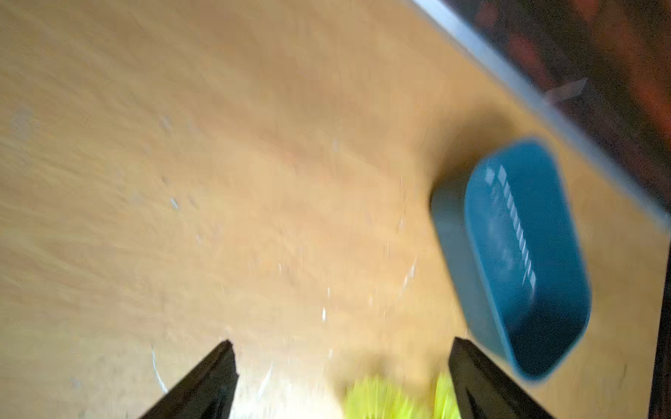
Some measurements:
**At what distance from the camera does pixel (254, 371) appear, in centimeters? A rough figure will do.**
Depth: 23 cm.

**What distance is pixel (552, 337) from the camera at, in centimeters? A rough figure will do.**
Pixel (552, 337) sits about 32 cm away.

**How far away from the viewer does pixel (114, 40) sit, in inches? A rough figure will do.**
Its depth is about 8 in.

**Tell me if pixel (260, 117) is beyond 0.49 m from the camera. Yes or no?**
No.

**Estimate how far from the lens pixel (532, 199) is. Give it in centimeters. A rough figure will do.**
Close to 34 cm.

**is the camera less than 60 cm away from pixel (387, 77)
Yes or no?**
Yes.

